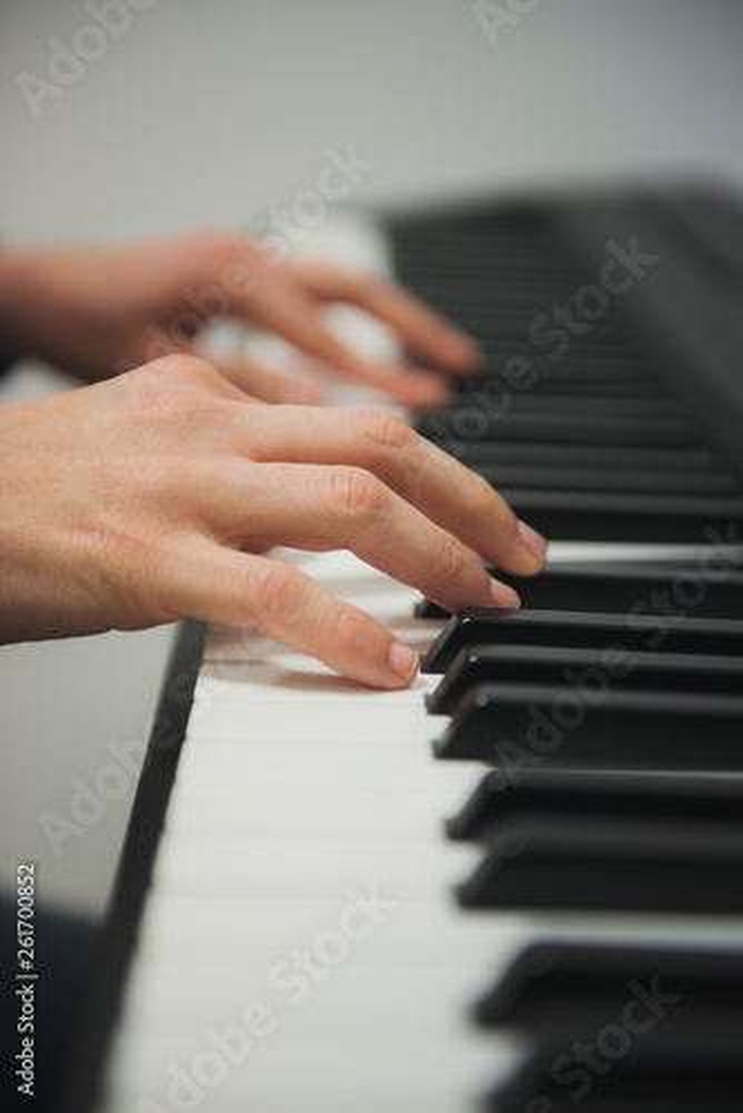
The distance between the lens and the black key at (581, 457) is 51.1 centimeters.
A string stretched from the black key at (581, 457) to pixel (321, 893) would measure 20.7 centimeters.
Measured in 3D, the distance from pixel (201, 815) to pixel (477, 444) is 19.7 centimeters.
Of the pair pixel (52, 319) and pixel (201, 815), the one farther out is pixel (52, 319).
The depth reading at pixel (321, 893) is 34.2 centimeters.
